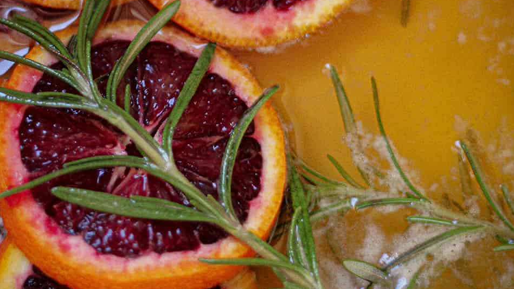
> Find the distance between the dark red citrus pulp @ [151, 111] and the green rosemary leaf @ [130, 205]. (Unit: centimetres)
Approximately 3.6cm
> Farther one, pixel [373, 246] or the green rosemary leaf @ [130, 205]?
Pixel [373, 246]
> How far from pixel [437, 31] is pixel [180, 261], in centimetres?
Approximately 10.2cm
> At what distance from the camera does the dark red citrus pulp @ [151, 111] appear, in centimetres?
Approximately 27.2cm
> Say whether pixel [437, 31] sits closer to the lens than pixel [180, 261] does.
No
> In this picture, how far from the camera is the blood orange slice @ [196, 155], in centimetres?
Approximately 27.0cm
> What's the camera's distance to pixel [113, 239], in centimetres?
Approximately 25.8cm
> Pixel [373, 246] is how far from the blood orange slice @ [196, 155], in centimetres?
Approximately 5.8cm
